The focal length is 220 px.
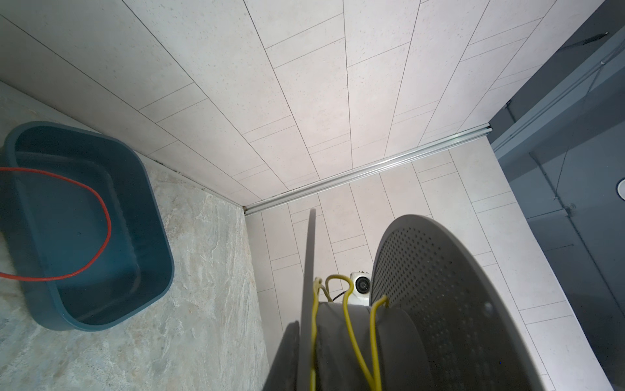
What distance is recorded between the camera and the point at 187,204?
1.848 ft

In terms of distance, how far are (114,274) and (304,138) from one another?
1.587 ft

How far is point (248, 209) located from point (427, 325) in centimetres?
87.8

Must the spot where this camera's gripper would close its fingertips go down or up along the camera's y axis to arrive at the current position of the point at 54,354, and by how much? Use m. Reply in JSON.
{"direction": "down", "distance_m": 0.111}

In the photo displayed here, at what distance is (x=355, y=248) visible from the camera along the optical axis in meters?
0.822

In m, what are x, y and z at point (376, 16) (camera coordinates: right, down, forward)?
(0.119, -0.285, 0.347)

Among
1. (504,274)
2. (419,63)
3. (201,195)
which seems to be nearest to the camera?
(419,63)

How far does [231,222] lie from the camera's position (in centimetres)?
75.5

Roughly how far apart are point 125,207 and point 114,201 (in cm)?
2.0

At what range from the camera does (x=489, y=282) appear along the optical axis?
0.256 feet

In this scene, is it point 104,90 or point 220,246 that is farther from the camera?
point 220,246

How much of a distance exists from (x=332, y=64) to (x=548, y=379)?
3.270ft

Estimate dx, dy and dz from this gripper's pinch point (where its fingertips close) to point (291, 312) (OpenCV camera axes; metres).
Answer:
(-0.039, 0.314, 0.726)

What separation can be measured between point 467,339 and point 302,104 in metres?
0.483

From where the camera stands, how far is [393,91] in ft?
1.681

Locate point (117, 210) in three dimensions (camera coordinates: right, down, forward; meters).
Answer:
(-0.318, 0.003, 0.375)

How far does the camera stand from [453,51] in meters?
0.444

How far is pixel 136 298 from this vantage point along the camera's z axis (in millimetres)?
344

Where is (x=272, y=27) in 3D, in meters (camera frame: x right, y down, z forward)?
(-0.044, -0.254, 0.327)

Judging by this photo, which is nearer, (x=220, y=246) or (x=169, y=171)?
(x=169, y=171)

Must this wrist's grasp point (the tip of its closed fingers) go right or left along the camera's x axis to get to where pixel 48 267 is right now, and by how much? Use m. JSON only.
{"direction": "left", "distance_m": 0.263}

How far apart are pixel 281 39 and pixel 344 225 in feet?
2.046

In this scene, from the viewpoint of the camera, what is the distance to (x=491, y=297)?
7.4 centimetres

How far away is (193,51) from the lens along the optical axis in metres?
0.332

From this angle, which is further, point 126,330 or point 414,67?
point 414,67

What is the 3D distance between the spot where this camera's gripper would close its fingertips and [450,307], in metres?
0.065

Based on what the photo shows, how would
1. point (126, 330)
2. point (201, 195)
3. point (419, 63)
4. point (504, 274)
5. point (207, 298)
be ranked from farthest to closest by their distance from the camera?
point (504, 274)
point (201, 195)
point (207, 298)
point (419, 63)
point (126, 330)
